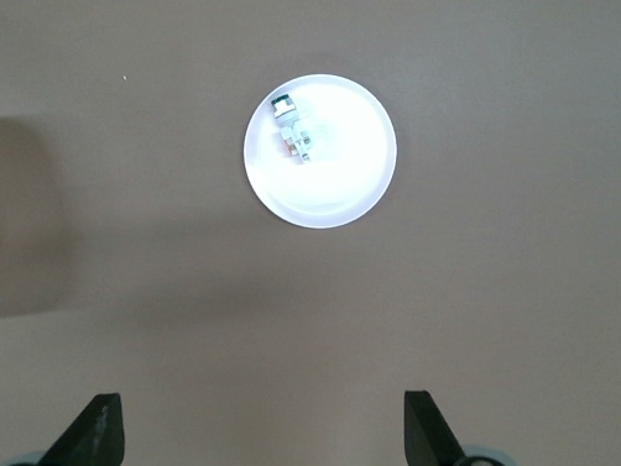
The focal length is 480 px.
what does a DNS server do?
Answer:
It translates domain names into IP addresses.
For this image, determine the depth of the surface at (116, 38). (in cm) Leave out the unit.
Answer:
56.8
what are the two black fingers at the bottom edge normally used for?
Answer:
They close around objects to grip and pick them up.
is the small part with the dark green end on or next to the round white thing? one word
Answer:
On
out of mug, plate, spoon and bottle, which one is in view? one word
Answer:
Plate
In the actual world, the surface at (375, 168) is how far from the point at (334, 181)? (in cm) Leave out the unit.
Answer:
5.2
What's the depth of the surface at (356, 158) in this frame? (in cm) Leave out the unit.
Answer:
59.3
